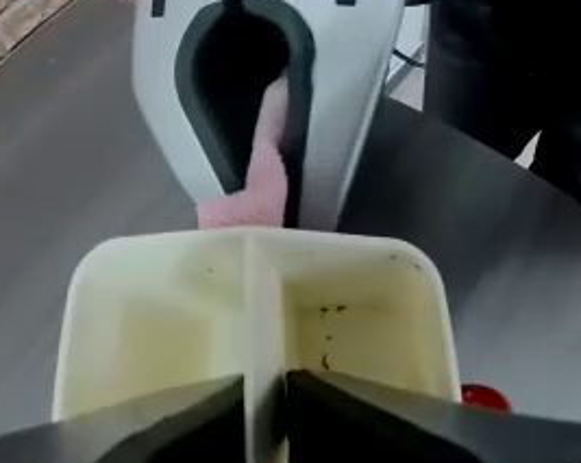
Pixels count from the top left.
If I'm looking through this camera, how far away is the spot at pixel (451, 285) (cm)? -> 17 centimeters, roughly.
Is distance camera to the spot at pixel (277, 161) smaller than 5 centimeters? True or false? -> False.
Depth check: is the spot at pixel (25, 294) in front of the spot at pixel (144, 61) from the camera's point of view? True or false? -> False.
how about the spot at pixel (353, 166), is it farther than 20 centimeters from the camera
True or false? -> False.
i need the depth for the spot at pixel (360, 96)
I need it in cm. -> I'd estimate 9 centimeters.
